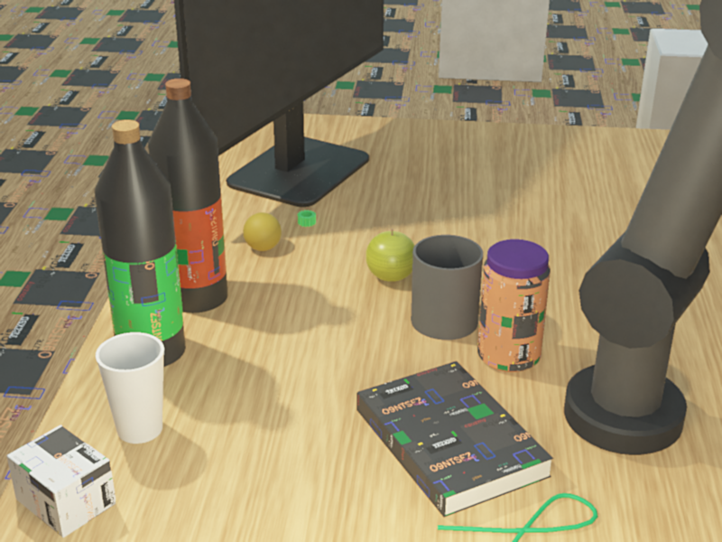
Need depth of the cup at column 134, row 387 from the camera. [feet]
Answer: Approx. 3.9 ft.
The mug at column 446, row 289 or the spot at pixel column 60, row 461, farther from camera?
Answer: The mug at column 446, row 289.
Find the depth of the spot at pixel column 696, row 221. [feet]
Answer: Approx. 3.6 ft.
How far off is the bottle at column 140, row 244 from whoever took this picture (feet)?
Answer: Approx. 4.2 ft.
